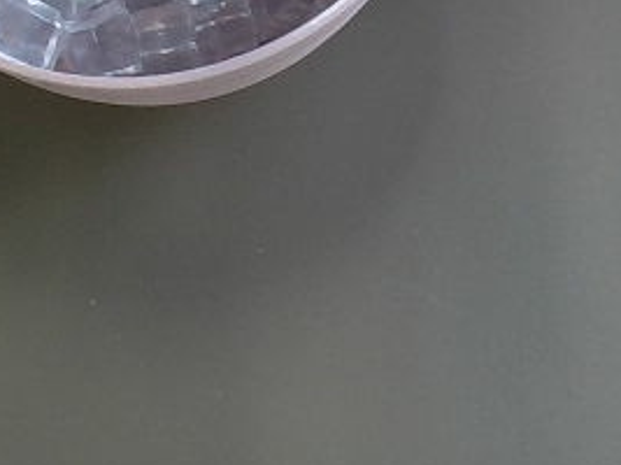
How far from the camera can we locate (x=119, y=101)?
34.3 centimetres

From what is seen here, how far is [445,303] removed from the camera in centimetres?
39.0

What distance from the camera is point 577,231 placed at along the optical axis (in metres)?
0.395

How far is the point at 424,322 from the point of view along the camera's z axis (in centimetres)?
38.8

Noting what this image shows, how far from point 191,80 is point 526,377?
163 millimetres

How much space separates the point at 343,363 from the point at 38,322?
113 millimetres

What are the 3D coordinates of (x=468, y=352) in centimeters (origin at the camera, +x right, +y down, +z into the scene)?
(5.6, 4.3, 38.6)

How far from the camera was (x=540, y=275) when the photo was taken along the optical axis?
1.285 feet

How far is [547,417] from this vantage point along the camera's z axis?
0.382 m

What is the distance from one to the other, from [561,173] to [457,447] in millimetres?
106

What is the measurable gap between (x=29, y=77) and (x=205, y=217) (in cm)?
9.8

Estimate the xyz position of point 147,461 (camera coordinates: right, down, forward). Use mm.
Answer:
(-58, 82, 378)

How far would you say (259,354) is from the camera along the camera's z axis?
0.386 metres

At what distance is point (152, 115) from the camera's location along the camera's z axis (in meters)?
0.405

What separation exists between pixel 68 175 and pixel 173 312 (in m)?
0.066

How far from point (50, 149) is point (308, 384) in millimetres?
131

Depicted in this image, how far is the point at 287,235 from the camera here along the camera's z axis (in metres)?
0.395

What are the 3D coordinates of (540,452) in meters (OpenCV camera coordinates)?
(0.081, 0.077, 0.379)
